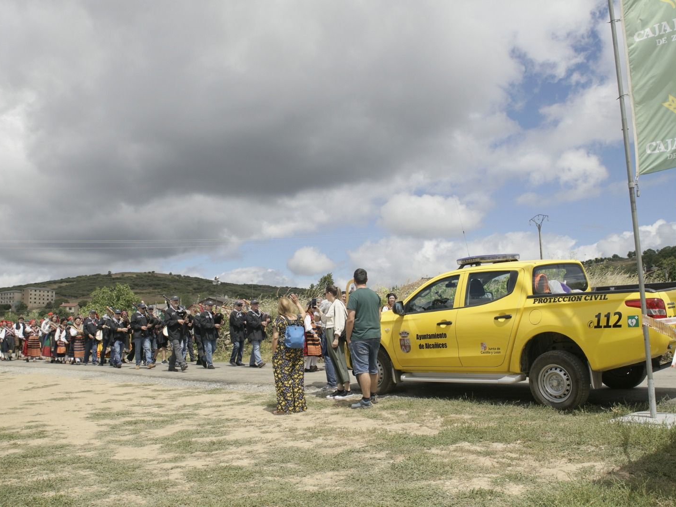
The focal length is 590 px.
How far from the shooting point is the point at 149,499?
186 inches

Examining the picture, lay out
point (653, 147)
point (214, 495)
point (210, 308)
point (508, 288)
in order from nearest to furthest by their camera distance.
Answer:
point (214, 495) < point (653, 147) < point (508, 288) < point (210, 308)

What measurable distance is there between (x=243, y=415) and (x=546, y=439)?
440 cm

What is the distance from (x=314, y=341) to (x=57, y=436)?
5910 millimetres

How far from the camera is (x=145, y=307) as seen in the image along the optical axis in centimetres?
1892

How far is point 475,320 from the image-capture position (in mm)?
8314

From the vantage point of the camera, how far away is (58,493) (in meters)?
4.96

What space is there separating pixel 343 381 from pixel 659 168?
599 cm

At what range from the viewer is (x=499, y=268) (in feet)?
27.5

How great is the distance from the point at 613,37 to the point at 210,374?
12299mm

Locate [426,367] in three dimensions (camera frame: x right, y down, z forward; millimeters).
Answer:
(1340, 1734, 9024)

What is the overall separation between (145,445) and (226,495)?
2.47 m

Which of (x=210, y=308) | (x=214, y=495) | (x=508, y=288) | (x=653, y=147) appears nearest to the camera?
(x=214, y=495)

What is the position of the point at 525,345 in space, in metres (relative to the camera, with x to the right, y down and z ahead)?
(2.49, 1.21, 7.83)

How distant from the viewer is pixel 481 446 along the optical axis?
5.84 m

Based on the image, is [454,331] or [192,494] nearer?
[192,494]

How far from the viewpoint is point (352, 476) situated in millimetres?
5069

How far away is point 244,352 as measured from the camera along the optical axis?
2245 cm

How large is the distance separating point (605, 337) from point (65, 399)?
382 inches

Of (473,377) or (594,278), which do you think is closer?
(473,377)

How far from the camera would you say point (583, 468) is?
488 cm

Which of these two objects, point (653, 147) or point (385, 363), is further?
point (385, 363)

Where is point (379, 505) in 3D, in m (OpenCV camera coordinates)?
(0.30, 1.81, 4.27)
